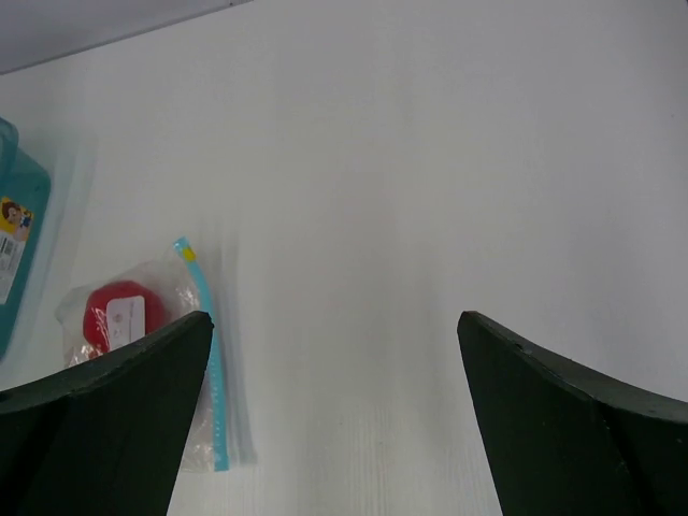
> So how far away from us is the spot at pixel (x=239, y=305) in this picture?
44 cm
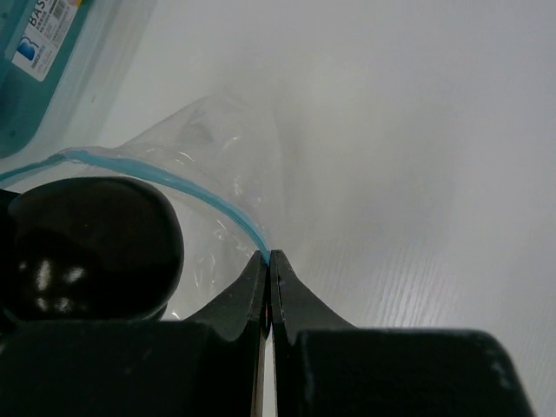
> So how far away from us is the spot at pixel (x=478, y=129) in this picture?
29 cm
